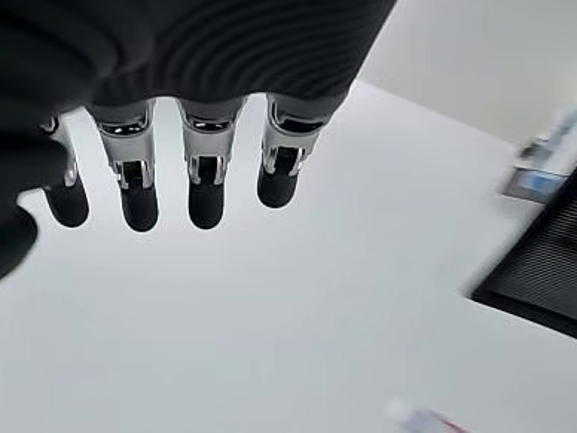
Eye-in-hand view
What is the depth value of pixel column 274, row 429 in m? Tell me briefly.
About 0.635 m.
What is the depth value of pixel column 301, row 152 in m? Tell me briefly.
About 0.156 m.
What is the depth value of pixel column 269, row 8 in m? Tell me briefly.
About 0.069 m.
